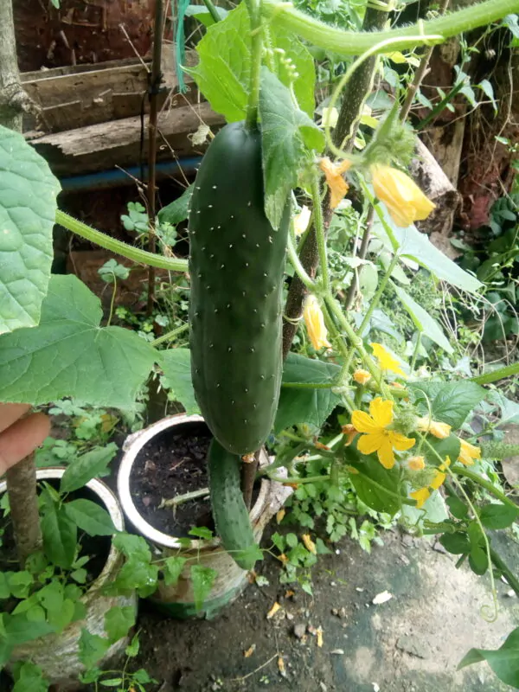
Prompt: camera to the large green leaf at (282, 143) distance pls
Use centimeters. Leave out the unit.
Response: 55.2

